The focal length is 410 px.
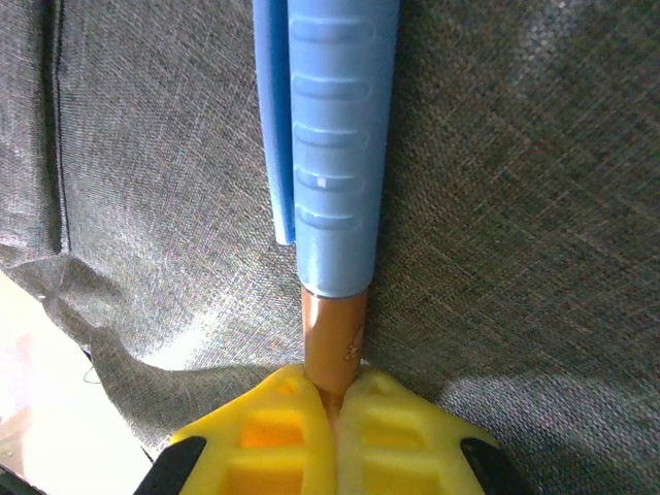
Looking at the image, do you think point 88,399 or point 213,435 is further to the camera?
point 88,399

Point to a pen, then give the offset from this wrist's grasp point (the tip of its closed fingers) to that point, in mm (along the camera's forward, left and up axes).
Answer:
(335,134), offset (-39, 0, 49)

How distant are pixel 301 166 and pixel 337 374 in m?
0.04

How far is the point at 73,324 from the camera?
0.514ft

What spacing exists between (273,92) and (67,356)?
0.23m

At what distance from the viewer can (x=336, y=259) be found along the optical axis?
0.07m

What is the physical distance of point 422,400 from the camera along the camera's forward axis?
0.08 metres

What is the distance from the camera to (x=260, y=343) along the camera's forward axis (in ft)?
0.34

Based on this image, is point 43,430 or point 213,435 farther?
point 43,430

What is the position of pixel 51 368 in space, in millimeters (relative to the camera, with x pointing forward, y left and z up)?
(247, 170, -74)

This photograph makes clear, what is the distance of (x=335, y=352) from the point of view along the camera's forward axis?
76 millimetres

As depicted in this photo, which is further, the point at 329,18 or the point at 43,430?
the point at 43,430

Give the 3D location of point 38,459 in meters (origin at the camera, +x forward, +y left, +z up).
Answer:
(0.316, 0.227, -0.167)

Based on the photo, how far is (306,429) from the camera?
0.07 m

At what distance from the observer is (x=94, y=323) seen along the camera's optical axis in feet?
0.50

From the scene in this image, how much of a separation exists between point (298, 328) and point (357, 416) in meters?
0.03

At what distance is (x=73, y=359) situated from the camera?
227 mm
